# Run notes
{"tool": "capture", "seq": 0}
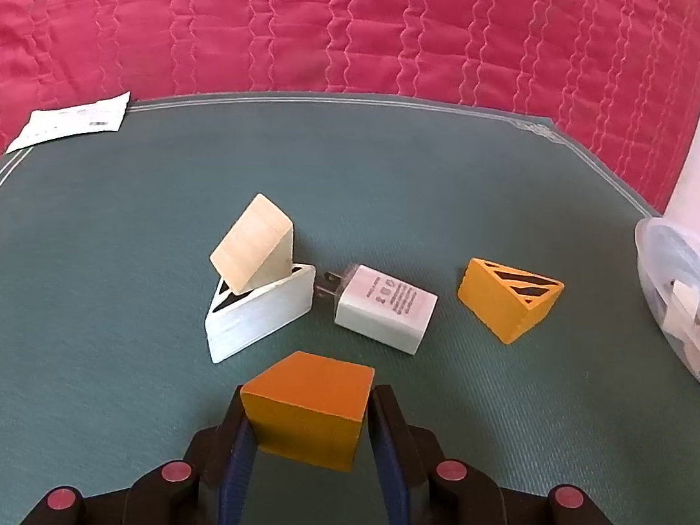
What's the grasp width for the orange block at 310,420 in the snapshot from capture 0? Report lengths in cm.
3.2
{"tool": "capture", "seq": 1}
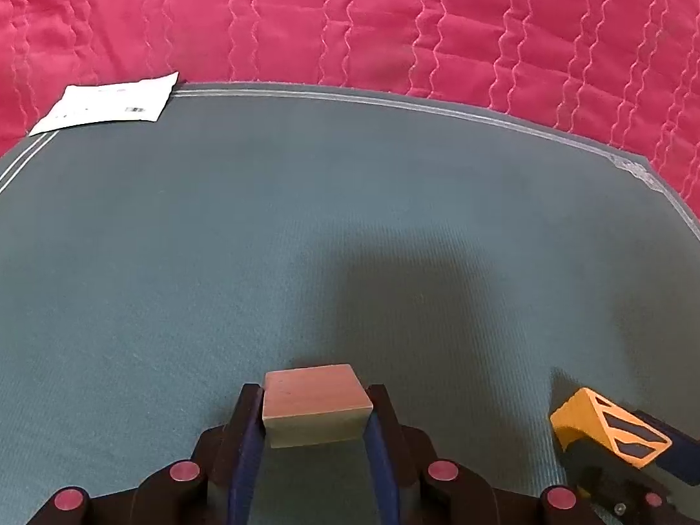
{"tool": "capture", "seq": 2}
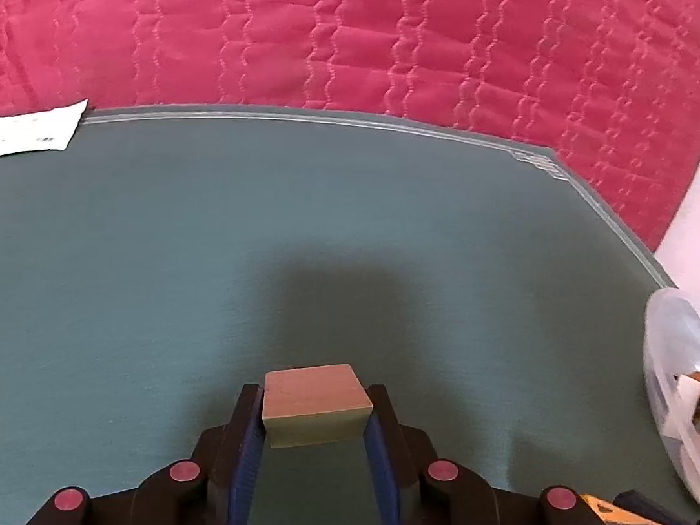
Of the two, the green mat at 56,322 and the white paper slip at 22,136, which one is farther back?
white paper slip
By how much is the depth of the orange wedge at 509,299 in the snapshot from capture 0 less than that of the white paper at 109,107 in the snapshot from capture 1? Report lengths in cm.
14.3
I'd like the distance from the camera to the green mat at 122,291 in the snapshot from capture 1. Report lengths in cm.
18.5
